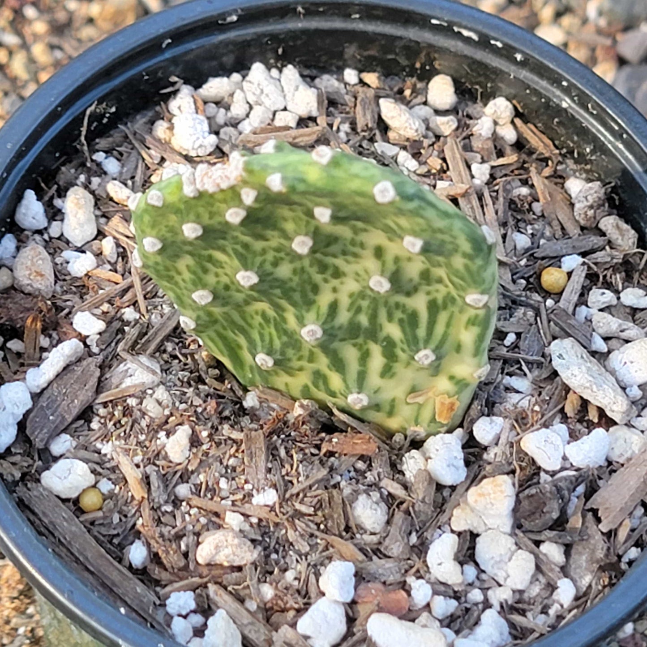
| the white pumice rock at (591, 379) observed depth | 20.3 cm |
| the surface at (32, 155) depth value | 22.2 cm |
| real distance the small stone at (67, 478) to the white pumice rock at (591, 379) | 7.6 cm |
